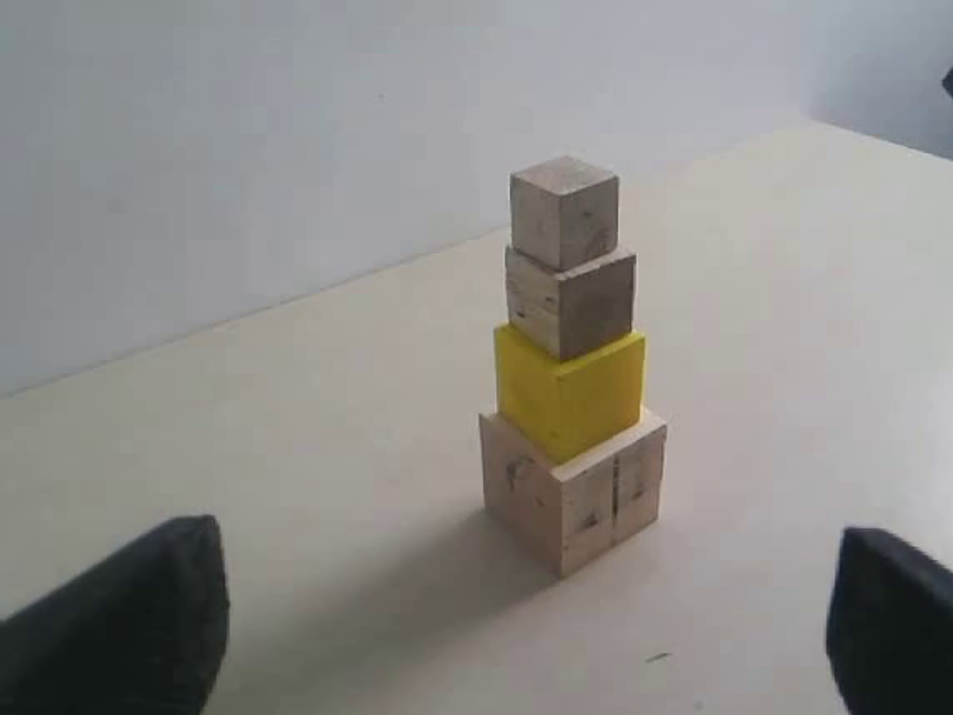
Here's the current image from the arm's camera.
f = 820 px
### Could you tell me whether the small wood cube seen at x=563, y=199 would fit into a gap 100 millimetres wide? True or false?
True.

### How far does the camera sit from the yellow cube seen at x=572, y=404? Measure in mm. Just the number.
428

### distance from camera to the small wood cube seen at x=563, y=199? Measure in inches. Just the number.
15.1

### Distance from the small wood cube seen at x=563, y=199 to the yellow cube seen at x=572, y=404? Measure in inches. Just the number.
4.3

